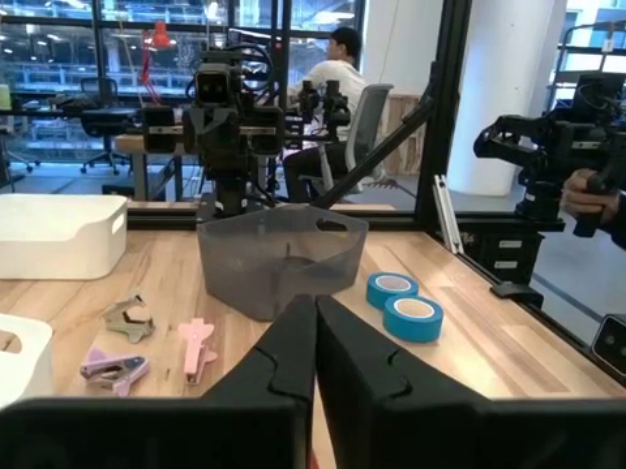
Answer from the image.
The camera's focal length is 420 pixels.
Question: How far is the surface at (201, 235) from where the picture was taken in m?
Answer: 0.48 m

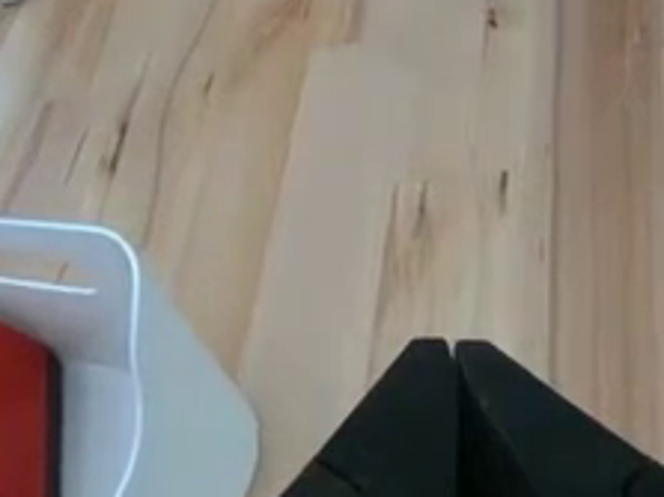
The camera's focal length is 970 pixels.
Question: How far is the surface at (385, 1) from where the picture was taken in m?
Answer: 0.37 m

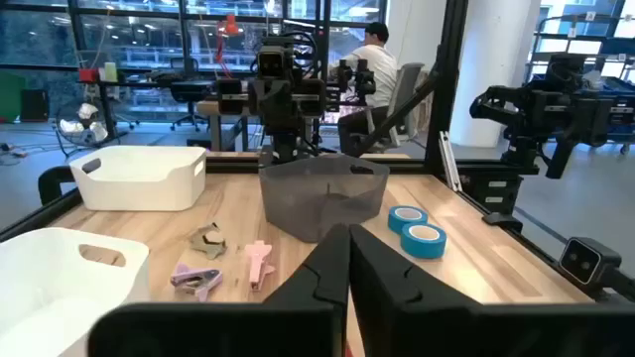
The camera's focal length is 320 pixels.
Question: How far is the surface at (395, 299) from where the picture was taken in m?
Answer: 0.06 m

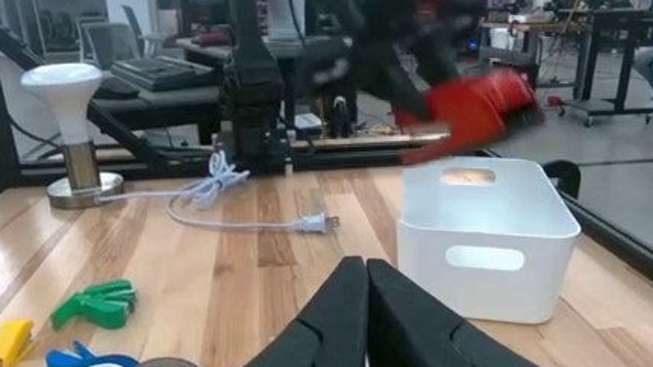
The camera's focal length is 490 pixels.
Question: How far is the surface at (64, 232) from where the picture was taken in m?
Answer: 0.56 m

